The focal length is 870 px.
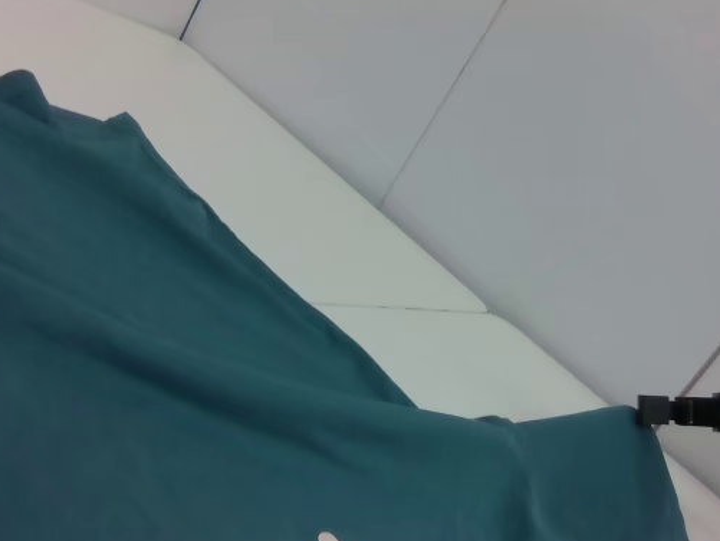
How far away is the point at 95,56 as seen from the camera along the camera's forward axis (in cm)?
86.8

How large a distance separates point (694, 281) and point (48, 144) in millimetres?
561

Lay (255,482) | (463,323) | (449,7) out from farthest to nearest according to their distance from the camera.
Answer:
(449,7)
(463,323)
(255,482)

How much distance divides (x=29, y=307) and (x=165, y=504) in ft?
0.391

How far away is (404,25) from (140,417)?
70.5 centimetres

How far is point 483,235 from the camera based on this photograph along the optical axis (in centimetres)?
92.5

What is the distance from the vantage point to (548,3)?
89.4cm

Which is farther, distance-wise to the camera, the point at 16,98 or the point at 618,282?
the point at 618,282

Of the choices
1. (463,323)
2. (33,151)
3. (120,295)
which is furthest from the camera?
(463,323)

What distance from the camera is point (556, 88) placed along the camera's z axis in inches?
34.82

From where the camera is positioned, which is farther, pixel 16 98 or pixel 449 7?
pixel 449 7

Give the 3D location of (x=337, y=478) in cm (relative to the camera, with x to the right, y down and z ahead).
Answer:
(-1.2, 10.5, 44.0)

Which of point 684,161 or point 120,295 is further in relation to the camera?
point 684,161

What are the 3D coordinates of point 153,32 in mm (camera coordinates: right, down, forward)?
(-260, -299, 1107)

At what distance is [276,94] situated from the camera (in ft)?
3.586

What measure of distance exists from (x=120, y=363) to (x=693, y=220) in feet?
1.892

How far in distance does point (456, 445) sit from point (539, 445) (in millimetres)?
64

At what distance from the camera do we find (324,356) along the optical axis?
556 millimetres

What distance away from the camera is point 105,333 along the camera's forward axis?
41.6cm

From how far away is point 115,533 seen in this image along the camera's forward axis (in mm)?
323

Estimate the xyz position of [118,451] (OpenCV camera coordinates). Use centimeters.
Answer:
(-10.1, 7.6, 36.4)

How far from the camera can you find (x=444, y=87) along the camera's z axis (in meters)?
0.958

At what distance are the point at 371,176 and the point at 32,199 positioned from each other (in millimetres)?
540
